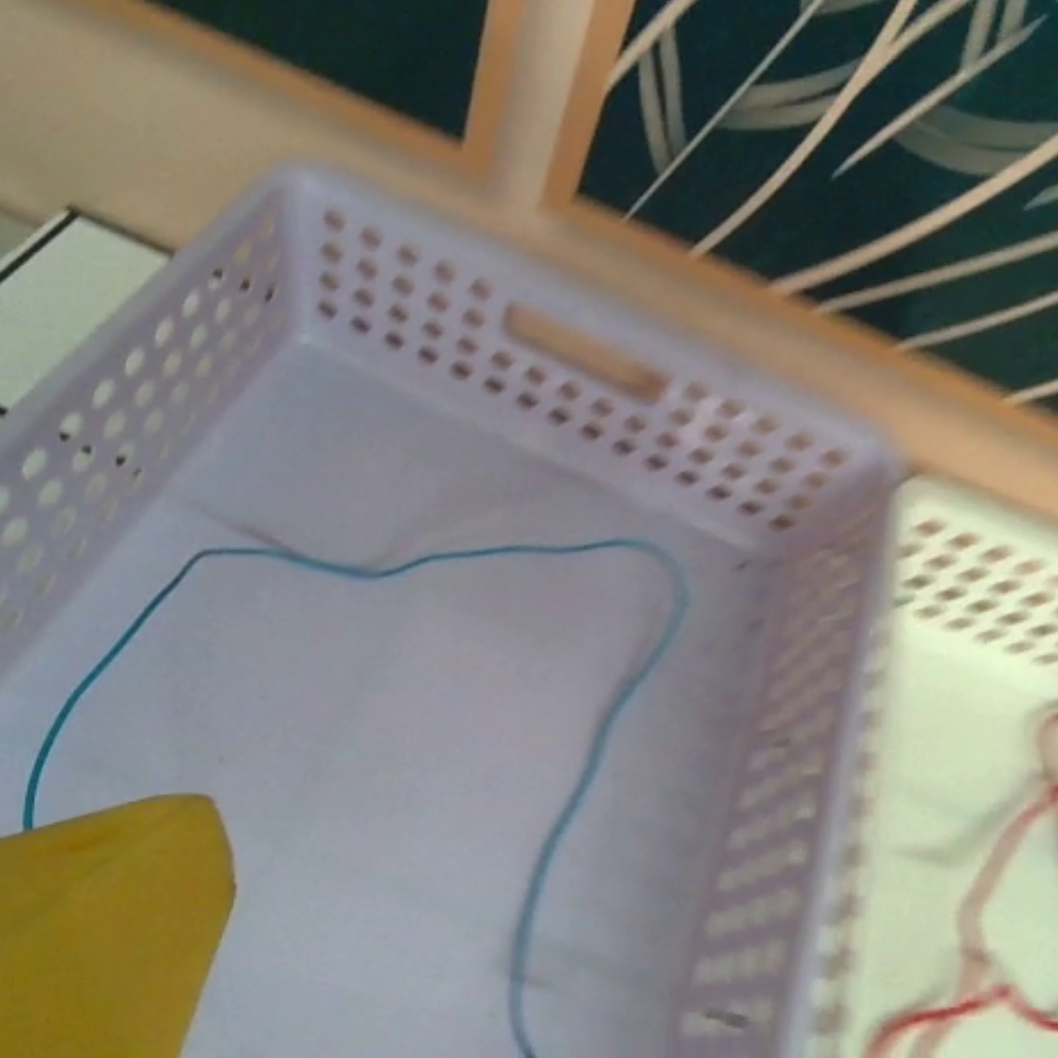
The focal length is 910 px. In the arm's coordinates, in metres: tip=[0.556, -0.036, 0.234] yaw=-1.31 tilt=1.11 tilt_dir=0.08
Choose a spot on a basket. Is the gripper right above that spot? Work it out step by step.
Basket: pixel (349, 381)
Going straight down, the gripper lands at: (405, 1039)
Offset right in the image ≈ -0.061 m
Offset up in the image ≈ 0.234 m
Image right, in the arm's axes = (cos(yaw), sin(yaw)) = (cos(-1.31), sin(-1.31)) = (0.258, -0.966)
Image up, in the arm's axes = (-sin(yaw), cos(yaw)) = (0.966, 0.258)
Move = offset right × image right + offset up × image up = -0.061 × (0.258, -0.966) + 0.234 × (0.966, 0.258) = (0.210, 0.119) m
Goal = tip + move = (0.556, -0.036) + (0.210, 0.119) = (0.766, 0.083) m
Distance to move = √(0.210² + 0.119²) = 0.241 m
Lined up (within 0.02 m)? 0.241 ≥ 0.02, so no
